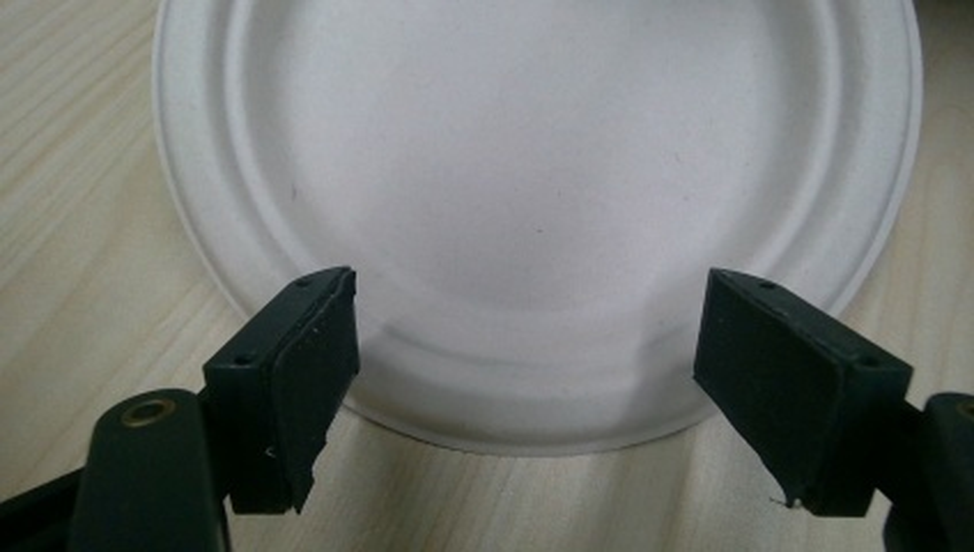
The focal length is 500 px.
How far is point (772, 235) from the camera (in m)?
0.107
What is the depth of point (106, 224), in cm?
13.0
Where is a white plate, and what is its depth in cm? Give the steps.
Location: (531, 155)
Endpoints: (187, 227), (890, 227)
Apparent span = 890 − 187 = 703 px
True span ≈ 16.7 cm
Depth = focal length × true span / apparent span = 500 × 16.7 / 703 = 11.9 cm
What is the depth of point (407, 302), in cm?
10.2
